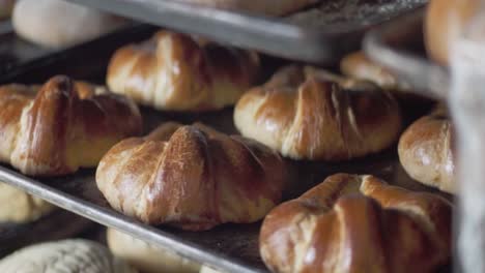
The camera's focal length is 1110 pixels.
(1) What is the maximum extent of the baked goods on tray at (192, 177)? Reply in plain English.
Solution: Measured along its longest side, the baked goods on tray at (192, 177) is about 12.5 cm.
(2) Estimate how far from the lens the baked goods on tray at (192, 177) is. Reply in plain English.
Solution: The scene depth at the baked goods on tray at (192, 177) is 73.0 cm.
